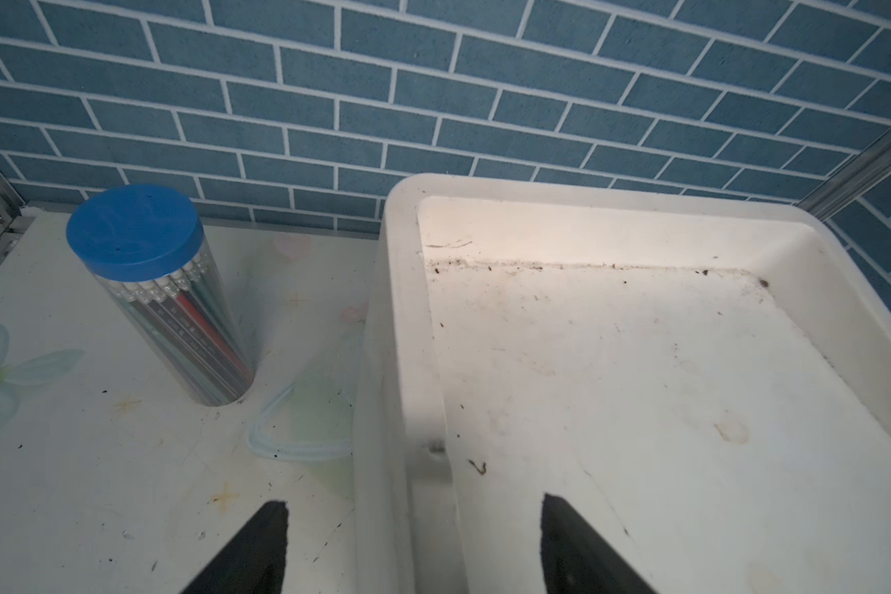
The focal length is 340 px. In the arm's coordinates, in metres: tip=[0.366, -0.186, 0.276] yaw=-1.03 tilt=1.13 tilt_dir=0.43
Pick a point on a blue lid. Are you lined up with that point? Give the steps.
Blue lid: pixel (133, 230)
Spot straight below the gripper: (347, 560)
Error right in the picture ≈ -0.158 m
Error up in the picture ≈ 0.145 m
Picture right, in the arm's axes = (cos(yaw), sin(yaw)) = (cos(-1.03), sin(-1.03)) = (0.515, -0.857)
Picture up, in the arm's axes = (-sin(yaw), cos(yaw)) = (0.857, 0.515)
Move = error right * picture right + error up * picture up = -0.158 * (0.515, -0.857) + 0.145 * (0.857, 0.515) = (0.043, 0.210) m
Goal = tip + move = (0.366, -0.186) + (0.043, 0.210) = (0.409, 0.024) m
Distance to move = sqrt(0.043^2 + 0.210^2) = 0.214 m
Lined up (within 0.02 m)? 0.214 >= 0.02, so no
